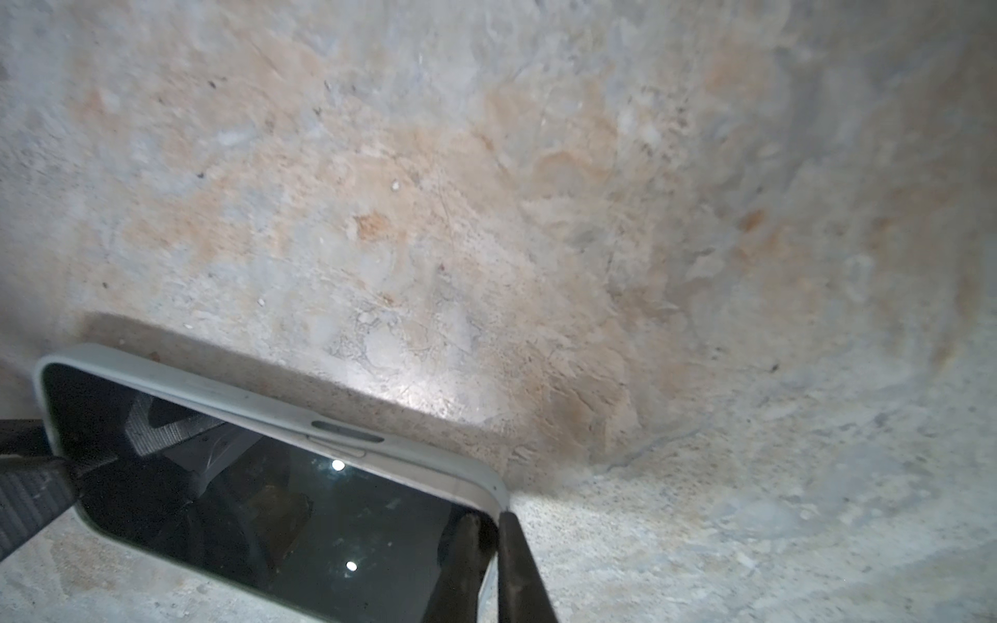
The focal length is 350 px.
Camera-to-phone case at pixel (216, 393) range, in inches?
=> 4.1 inches.
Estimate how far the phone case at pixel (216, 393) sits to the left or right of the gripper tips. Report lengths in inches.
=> Left 3.0 inches.
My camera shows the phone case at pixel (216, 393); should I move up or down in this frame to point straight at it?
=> Up.
